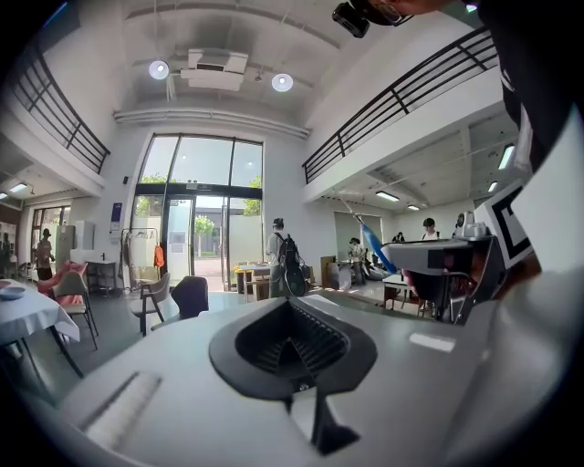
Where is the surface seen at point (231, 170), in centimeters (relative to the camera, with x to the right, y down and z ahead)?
(-164.4, -171.3, 343.4)

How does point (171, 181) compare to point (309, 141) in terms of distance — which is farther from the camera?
point (309, 141)

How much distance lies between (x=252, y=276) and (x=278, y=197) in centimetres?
216.5

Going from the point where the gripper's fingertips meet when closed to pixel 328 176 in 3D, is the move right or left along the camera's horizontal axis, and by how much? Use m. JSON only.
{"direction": "right", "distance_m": 0.825}

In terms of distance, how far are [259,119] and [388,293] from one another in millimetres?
5072

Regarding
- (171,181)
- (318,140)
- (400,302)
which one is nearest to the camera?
(400,302)

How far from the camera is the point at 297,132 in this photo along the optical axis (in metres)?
3.89

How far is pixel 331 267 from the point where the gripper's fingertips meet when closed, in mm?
3989

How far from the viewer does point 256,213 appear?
364.6 centimetres

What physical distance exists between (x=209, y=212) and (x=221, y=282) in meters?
1.75

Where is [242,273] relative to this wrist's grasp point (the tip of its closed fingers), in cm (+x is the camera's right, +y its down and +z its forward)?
(-115.3, 91.2, 295.2)

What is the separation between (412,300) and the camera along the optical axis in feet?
5.15

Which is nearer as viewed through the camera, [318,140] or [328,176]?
[328,176]

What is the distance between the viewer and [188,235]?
2.81 m

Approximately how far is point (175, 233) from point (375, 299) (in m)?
4.71

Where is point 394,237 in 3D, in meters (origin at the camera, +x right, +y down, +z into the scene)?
(4.664, 0.246, 5.356)

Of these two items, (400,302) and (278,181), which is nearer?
(400,302)

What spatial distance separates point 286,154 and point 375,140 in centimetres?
283.4

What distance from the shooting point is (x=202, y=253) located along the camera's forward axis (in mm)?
2973

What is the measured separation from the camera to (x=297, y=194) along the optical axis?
394.9cm

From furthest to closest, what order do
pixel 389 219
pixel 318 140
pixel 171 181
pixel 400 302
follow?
pixel 389 219
pixel 318 140
pixel 171 181
pixel 400 302

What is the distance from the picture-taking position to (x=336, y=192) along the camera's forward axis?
148.06 inches

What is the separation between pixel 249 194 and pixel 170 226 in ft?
7.06

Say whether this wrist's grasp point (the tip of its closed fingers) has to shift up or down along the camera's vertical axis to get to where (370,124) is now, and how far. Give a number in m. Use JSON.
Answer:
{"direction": "up", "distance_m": 2.199}

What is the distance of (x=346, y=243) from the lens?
4540mm

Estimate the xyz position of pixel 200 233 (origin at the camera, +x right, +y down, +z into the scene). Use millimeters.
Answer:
(-2199, 22, 2990)

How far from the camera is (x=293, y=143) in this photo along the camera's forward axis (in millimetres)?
4124
